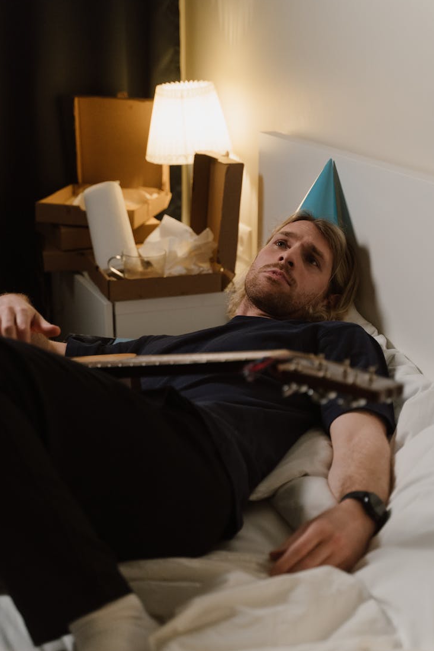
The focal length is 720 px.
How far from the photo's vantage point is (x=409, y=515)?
1.06 meters

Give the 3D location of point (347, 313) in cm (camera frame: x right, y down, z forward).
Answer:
(32, -3, 176)

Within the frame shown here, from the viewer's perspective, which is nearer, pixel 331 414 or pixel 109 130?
pixel 331 414

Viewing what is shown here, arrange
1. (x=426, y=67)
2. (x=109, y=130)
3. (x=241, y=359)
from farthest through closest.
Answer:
1. (x=109, y=130)
2. (x=426, y=67)
3. (x=241, y=359)

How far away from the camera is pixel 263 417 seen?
51.7 inches

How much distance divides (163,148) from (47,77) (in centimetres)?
62

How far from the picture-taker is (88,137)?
2.91m

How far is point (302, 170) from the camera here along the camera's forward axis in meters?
2.08

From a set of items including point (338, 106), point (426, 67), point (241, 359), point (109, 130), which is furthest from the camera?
point (109, 130)

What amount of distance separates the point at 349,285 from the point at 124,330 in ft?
2.69

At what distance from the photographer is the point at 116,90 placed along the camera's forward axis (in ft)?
9.94

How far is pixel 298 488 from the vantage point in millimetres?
1204

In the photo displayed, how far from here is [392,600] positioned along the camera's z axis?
0.93 m

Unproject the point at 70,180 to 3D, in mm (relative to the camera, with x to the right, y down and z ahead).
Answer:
(-614, -606, 3031)

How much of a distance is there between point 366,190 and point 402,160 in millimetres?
108

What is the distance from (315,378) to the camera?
0.90m

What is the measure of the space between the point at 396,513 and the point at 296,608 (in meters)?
0.28

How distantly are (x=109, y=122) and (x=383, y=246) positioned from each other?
1.61 m

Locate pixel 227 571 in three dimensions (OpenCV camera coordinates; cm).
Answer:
(1, 33, 97)

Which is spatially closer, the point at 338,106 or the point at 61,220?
the point at 338,106

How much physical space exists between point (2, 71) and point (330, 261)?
177 centimetres

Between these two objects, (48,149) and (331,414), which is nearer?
(331,414)

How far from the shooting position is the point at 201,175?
2577 mm
